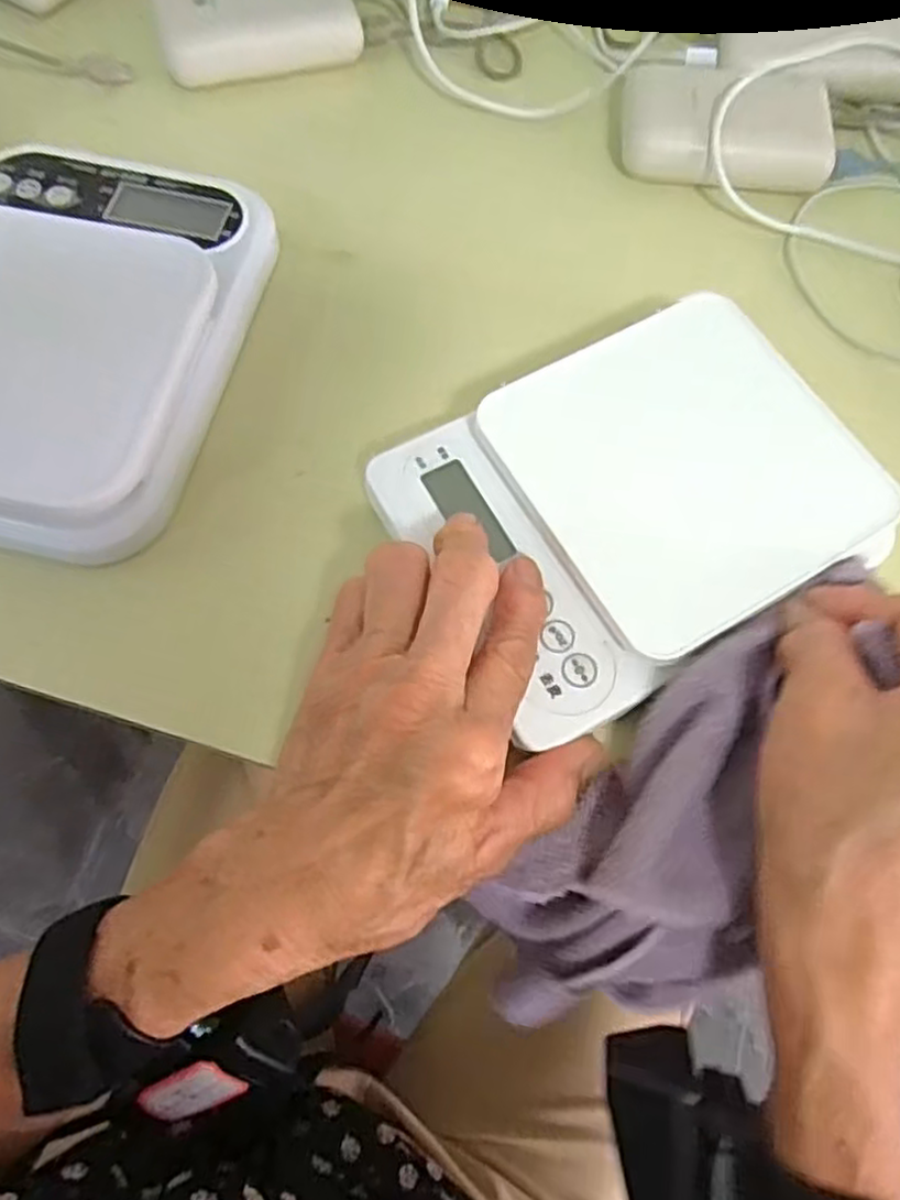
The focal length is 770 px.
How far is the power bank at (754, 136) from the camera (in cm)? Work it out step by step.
Edge pixels: (615, 120), (835, 139)
Physical size ≈ 11.1 cm
Size in the image = sqrt((835 - 615)^2 + (139 - 120)^2) = 221 px
Distance = focal length * physical size / size in the image = 770 * 11.1 / 221 = 38.7 cm
